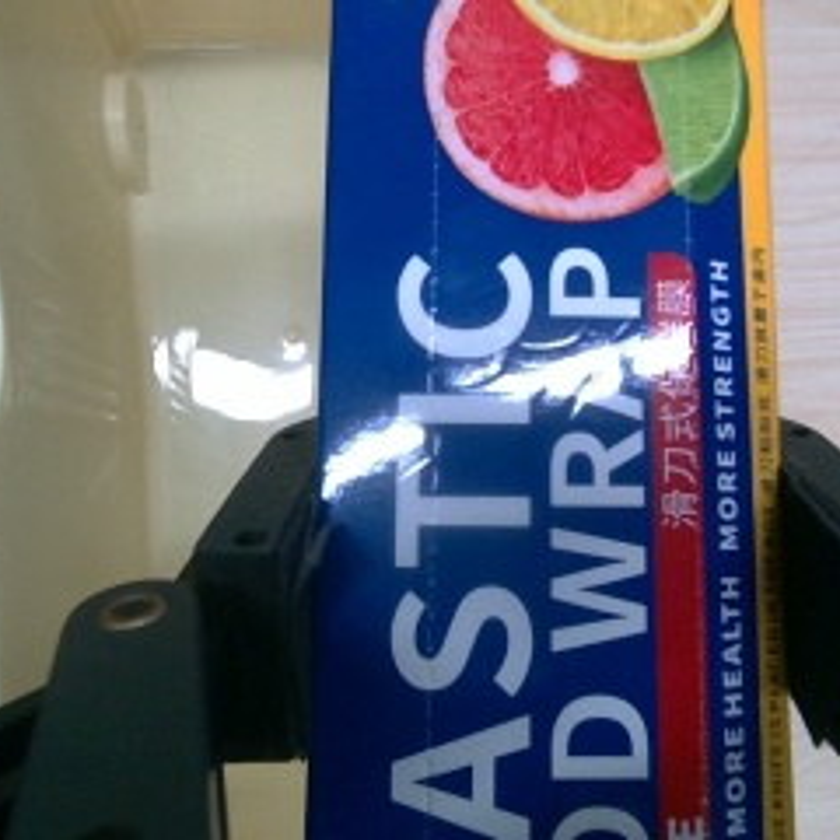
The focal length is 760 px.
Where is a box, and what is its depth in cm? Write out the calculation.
Location: (547, 435)
Opposite edges: (320, 420), (778, 420)
Size in the image = 778 - 320 = 458 px
Physical size ≈ 5.2 cm
Depth = focal length * physical size / size in the image = 760 * 5.2 / 458 = 8.6 cm
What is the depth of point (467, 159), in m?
0.089
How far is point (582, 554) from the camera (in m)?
0.083
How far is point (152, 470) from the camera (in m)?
0.339
